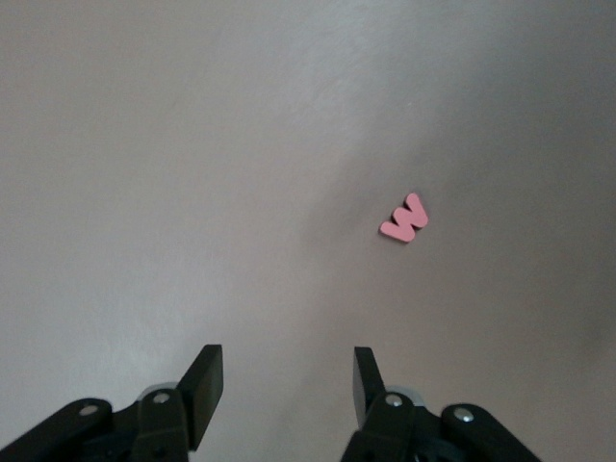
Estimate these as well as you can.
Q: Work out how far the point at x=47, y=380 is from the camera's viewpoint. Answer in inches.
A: 11.3 in
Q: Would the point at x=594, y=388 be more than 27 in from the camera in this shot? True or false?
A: false
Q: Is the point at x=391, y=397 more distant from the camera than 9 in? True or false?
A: false
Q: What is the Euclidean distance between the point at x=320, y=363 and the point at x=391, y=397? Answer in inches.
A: 7.0 in
